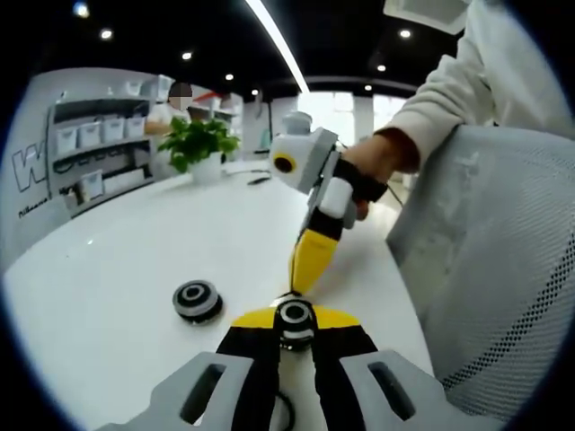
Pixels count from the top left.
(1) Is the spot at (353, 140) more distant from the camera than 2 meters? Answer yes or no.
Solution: yes
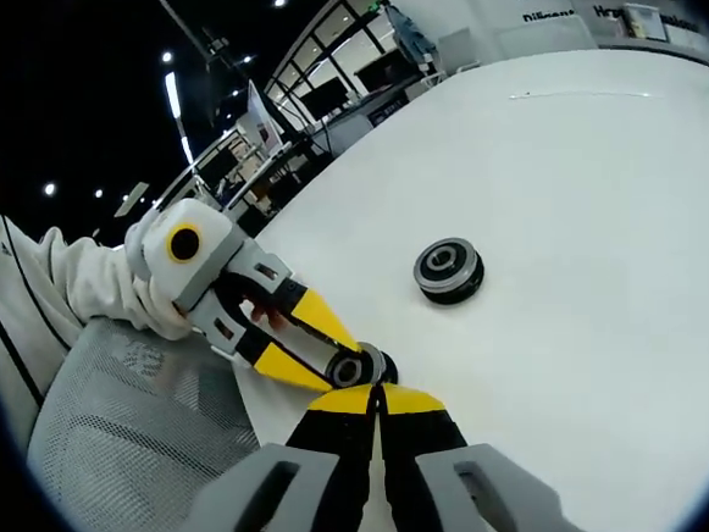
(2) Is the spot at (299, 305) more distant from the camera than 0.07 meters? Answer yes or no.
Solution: yes
